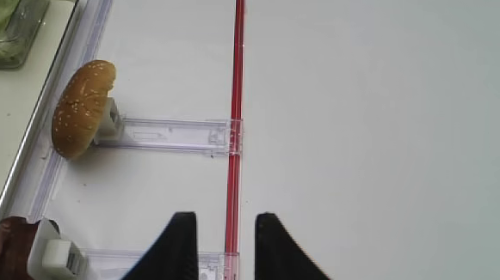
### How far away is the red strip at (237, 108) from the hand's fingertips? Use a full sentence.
The red strip at (237, 108) is located 31.2 cm from the end effector's fingertips.

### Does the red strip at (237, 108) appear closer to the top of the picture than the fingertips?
Yes.

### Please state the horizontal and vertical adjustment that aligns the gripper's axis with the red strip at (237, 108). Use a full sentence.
Aligning the claw with the red strip at (237, 108) in the gripper's own frame takes 1.2 cm right and 6.3 cm down.

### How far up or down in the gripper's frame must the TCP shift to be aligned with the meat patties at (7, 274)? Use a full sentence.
The up/down offset of the meat patties at (7, 274) from the tool axis, in the gripper's own frame, is 11.4 cm down.

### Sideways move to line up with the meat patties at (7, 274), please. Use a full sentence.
To be in line with the meat patties at (7, 274), the fingertips should slide 14.1 cm left.

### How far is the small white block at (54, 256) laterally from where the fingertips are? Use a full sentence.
Measured sideways from the fingers, the position of the small white block at (54, 256) is 11.7 cm left.

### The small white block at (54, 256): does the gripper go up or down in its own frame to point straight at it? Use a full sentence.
In the tool frame, the vertical direction toward the small white block at (54, 256) is down.

